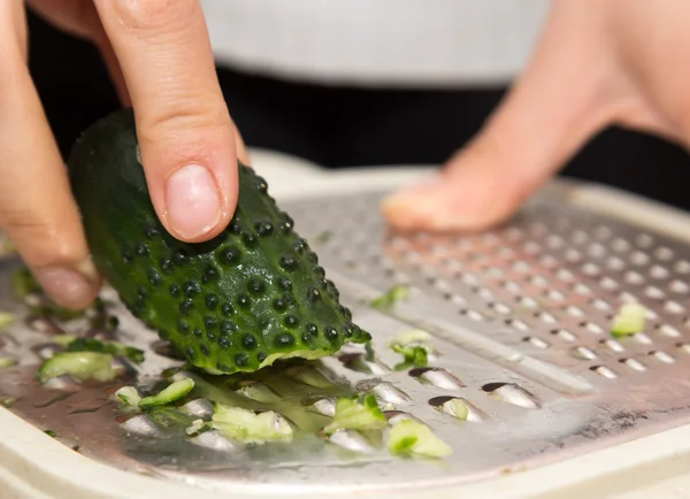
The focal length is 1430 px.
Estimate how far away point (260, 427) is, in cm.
24.3
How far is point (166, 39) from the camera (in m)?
0.257
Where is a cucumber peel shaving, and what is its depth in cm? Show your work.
Pixel: (251, 425)
Edge pixels: (213, 419), (292, 432)
Apparent size = √((292 − 213)² + (432 − 419)²) = 80 px
Real size ≈ 1.4 cm
Depth = focal length × real size / apparent size = 1430 × 1.4 / 80 = 25.0 cm
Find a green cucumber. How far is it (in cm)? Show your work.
Pixel: (211, 277)
Edge pixels: (68, 164), (330, 353)
Apparent size = √((330 − 68)² + (353 − 164)²) = 323 px
Real size ≈ 5.9 cm
Depth = focal length × real size / apparent size = 1430 × 5.9 / 323 = 26.1 cm
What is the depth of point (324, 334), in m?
0.256
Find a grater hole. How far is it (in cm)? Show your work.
Pixel: (437, 377)
Edge pixels: (409, 371), (465, 385)
Apparent size = √((465 − 409)² + (385 − 371)²) = 58 px
Real size ≈ 1.1 cm
Depth = focal length × real size / apparent size = 1430 × 1.1 / 58 = 27.1 cm
